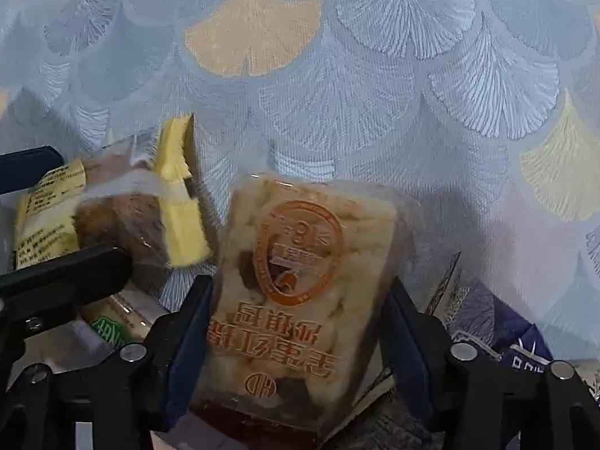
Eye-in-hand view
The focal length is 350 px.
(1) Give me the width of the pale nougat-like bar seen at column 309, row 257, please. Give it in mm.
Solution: 46mm
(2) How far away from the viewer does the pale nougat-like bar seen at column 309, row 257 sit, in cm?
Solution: 9.3cm
